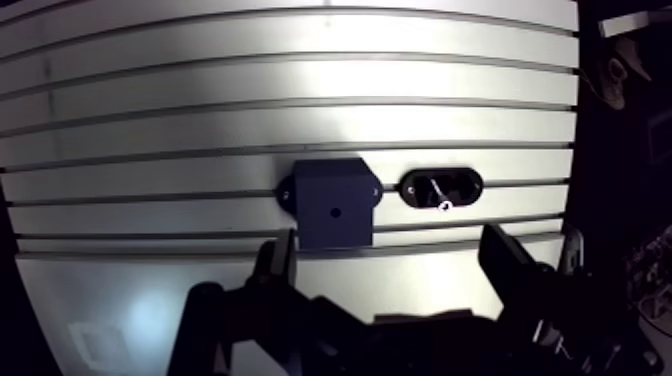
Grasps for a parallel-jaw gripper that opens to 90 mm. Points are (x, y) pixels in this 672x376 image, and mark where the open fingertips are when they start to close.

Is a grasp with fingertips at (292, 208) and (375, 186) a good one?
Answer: Yes

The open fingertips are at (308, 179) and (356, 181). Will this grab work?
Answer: No

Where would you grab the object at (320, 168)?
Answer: [[288, 203], [375, 200]]

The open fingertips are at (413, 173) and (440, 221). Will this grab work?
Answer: Yes

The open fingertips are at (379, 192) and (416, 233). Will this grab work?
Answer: No

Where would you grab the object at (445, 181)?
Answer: [[441, 212], [451, 167]]

